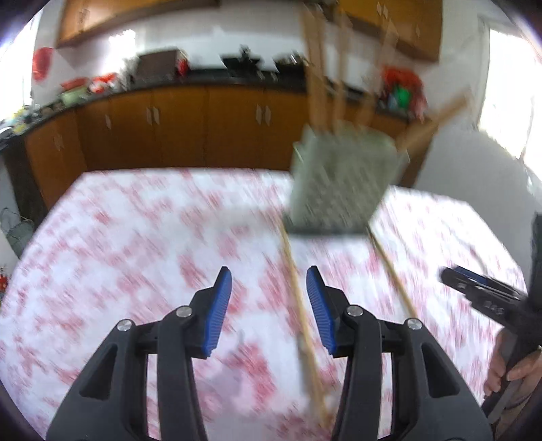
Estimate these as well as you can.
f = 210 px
Depth difference? point <261, 207> vs. point <283, 263>. I need it in cm. Return JSON.
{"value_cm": 7.9}

Quick one: point <229, 98> or point <202, 266>, which is farther out from the camera? Return JSON.
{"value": "point <229, 98>"}

Range to point <159, 134>, in cm? Return JSON.
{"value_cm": 123.3}

How far is point <159, 134> from point <229, 98>, in cm? Return JSON.
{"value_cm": 55.4}

So how far away from us is point <319, 351> in this picture, in cm? Return JSON.
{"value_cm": 16.8}

How far into the scene is point <399, 87>, counting from the camera, in cm? Return JSON.
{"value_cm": 140.1}

If you measured straight from point <319, 351> to point <261, 207> with a ruler, what would you get, in cm? Return JSON.
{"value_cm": 22.6}

Kindly provide the distance between point <399, 87> and point <202, 266>. I need it in cm. Return JSON.
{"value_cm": 221.9}

